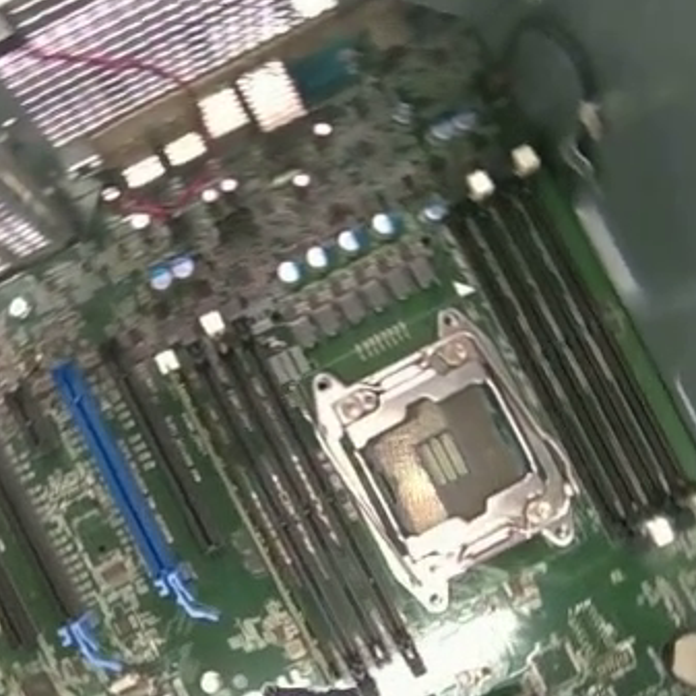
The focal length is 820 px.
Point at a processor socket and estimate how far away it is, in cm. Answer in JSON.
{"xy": [445, 457], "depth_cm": 31.8}
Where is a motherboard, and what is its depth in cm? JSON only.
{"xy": [329, 422], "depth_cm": 31.7}
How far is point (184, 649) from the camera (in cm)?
31.6
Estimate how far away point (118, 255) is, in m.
0.322
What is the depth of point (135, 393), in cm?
31.2
